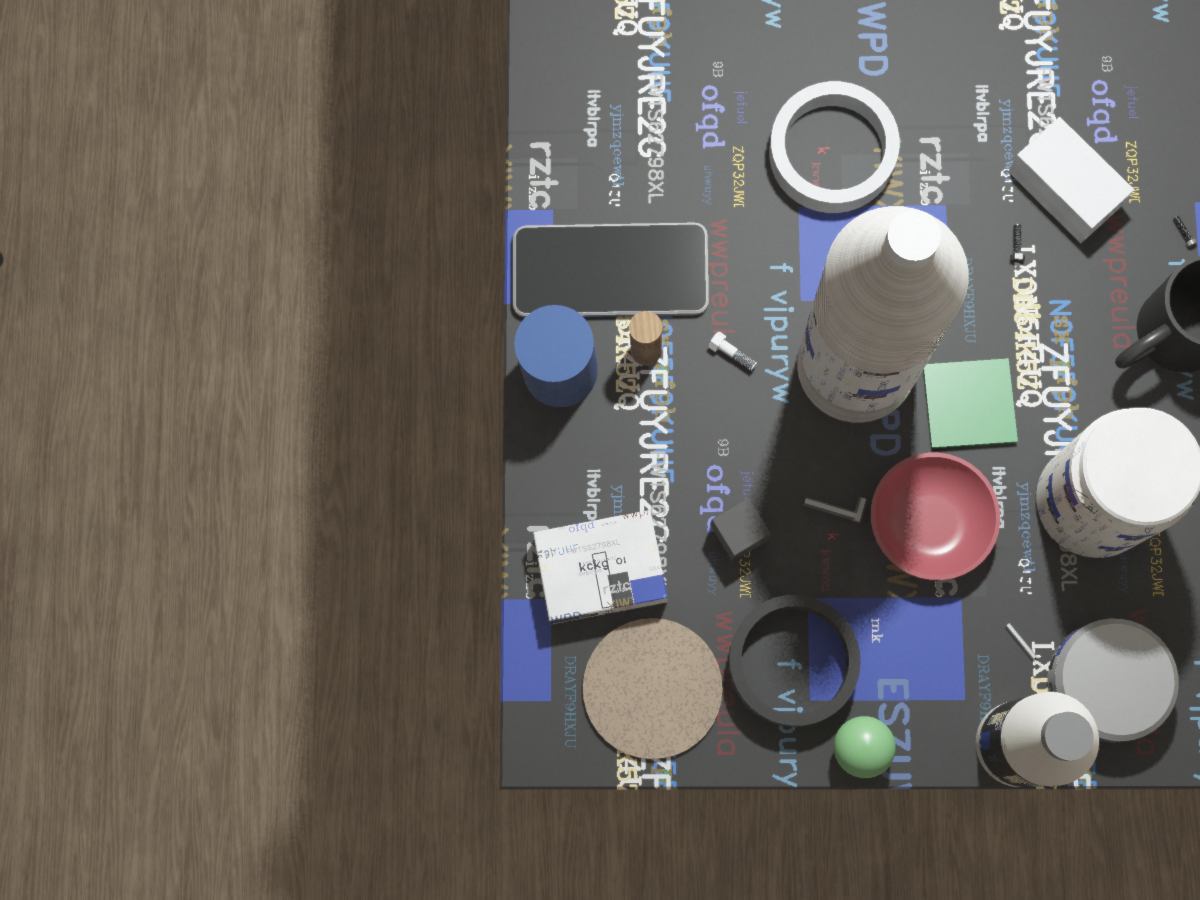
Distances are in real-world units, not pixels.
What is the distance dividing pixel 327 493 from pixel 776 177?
34.77 inches

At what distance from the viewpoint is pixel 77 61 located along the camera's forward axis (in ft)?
7.182

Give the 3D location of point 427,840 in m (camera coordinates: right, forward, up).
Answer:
(-0.192, 1.996, -0.434)

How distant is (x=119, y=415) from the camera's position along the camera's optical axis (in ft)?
6.896

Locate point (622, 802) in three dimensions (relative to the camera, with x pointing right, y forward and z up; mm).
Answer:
(25, 1997, -392)

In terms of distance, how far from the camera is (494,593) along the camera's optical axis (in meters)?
2.047

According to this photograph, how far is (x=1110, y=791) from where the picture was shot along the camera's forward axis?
78.01 inches

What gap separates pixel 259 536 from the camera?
2069 millimetres

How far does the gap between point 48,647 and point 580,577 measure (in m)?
0.995

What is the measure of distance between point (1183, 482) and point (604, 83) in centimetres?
52.9

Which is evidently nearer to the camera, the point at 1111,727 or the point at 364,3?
the point at 1111,727

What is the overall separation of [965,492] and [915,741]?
0.600 ft

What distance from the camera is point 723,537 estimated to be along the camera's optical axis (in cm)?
128.1

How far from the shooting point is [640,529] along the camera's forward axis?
1288 mm

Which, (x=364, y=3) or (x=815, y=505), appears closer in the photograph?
(x=815, y=505)

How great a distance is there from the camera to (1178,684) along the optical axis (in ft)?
4.103

